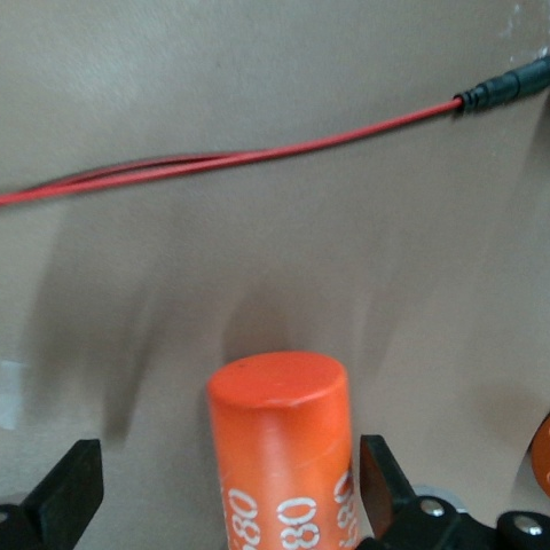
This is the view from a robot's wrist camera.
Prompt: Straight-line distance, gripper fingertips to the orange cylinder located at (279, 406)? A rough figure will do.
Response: Approximately 5 cm

